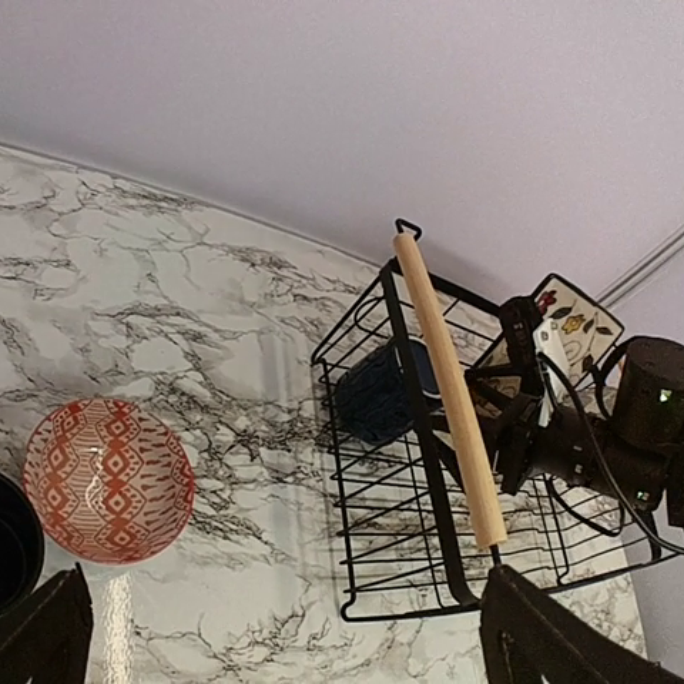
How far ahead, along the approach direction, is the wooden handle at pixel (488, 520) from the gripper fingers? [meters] ~0.119 meters
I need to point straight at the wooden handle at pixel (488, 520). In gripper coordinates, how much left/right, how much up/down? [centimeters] 11.6 centimeters right, then 10.1 centimeters down
